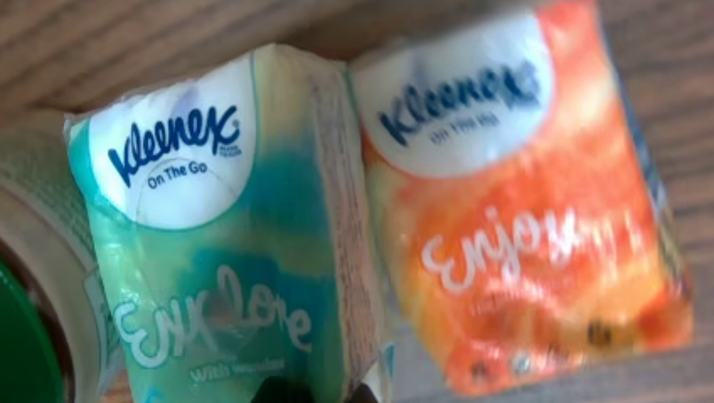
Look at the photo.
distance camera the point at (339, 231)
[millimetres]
91 millimeters
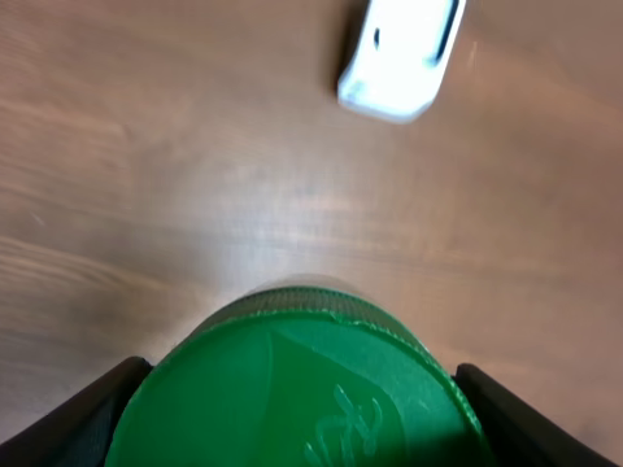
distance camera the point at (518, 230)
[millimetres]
511 millimeters
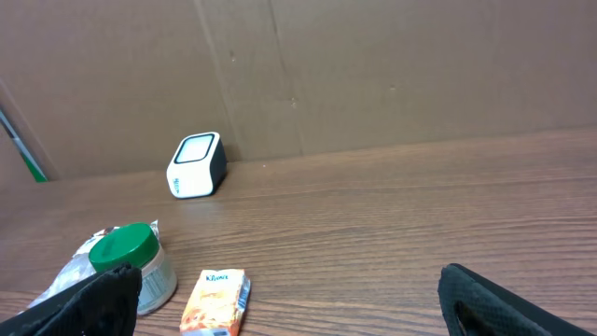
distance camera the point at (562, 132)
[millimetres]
516 millimeters
